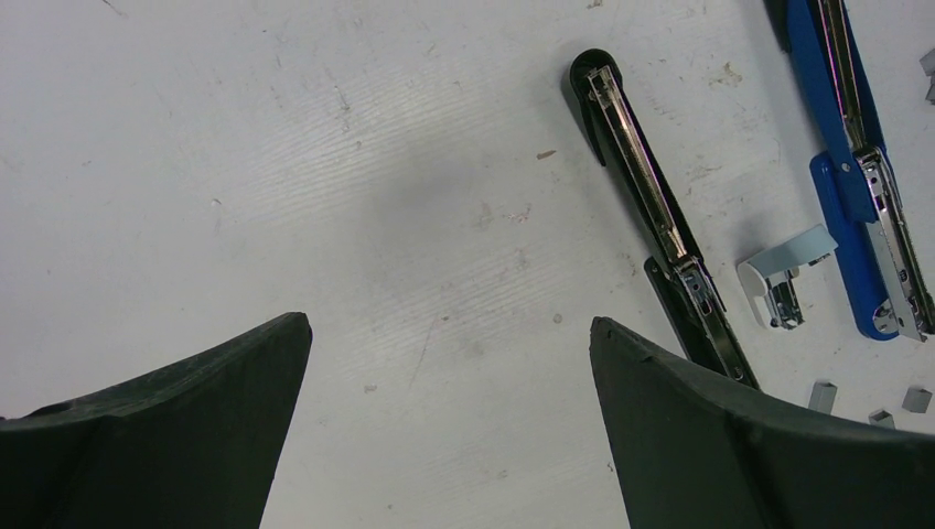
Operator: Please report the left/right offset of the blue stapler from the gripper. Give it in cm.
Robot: right: 24.6 cm
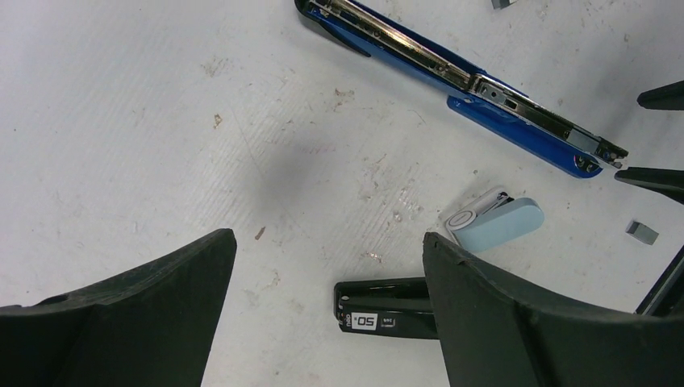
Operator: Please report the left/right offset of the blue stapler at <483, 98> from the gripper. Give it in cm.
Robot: right: 10.9 cm
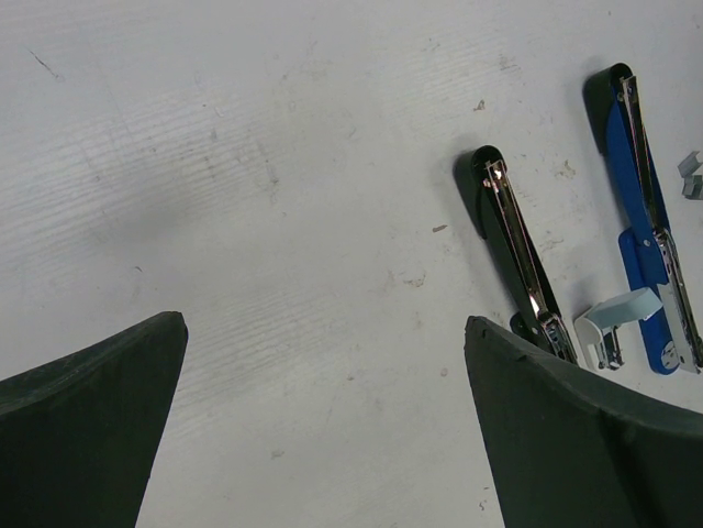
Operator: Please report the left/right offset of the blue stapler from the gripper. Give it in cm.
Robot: right: 31.6 cm
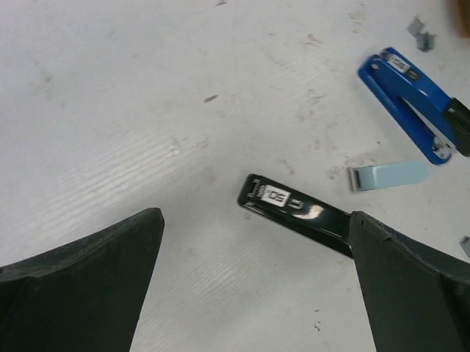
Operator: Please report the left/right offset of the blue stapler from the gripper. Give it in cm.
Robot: right: 17.9 cm
